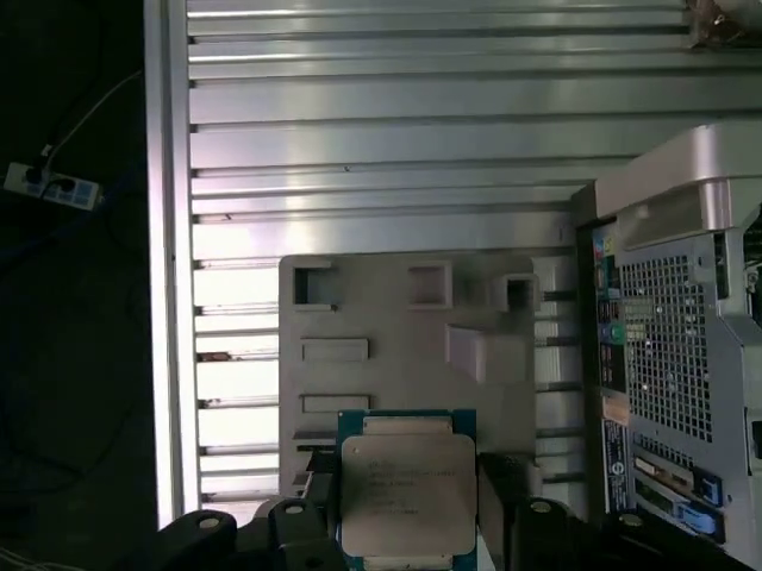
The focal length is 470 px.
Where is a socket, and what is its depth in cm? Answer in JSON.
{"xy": [86, 195], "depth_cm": 118.0}
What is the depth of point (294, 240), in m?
0.41
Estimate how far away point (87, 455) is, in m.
1.17
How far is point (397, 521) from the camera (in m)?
0.15
